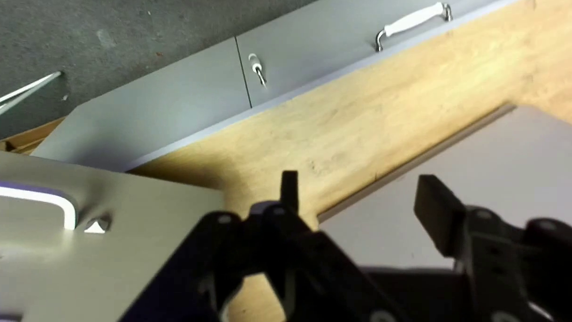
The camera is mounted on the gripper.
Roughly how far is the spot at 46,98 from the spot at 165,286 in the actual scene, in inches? It comes to 62.2 in.
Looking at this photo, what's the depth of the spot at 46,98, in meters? 1.353 m from the camera.
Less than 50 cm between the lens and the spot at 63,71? no
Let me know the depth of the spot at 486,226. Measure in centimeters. Maybe 10.8 cm.
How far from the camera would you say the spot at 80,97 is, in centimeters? 137.2 cm or so.
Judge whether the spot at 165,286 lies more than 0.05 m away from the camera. yes
